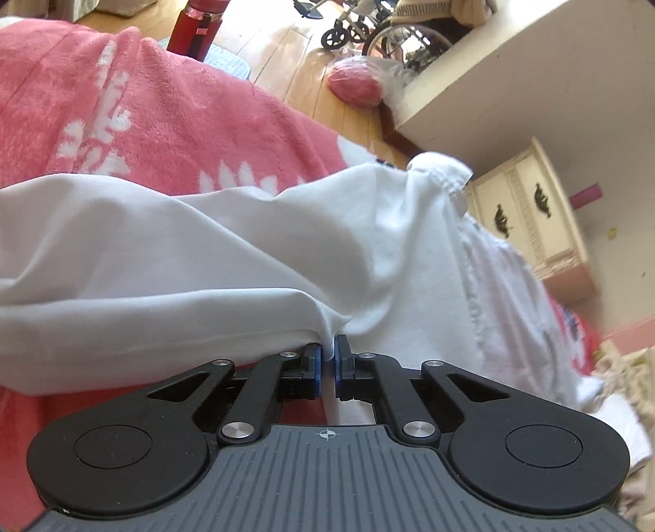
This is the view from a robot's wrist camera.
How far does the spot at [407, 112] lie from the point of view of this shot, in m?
Somewhere near 1.154m.
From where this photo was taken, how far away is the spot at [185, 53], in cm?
I'd say 36.5cm.
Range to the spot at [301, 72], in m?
Depth: 1.125m.
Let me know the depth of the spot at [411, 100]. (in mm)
Roughly 1155mm from the viewpoint.
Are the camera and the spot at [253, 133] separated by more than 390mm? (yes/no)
no
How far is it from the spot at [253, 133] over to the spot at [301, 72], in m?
~1.198m
